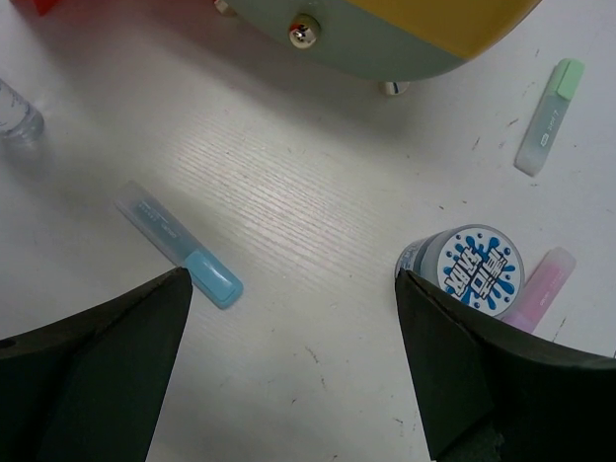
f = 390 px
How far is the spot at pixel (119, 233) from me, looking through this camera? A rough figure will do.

29cm

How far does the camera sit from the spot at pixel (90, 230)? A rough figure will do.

29cm

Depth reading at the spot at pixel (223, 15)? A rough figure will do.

33cm

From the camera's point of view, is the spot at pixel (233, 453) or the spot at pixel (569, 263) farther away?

The spot at pixel (569, 263)

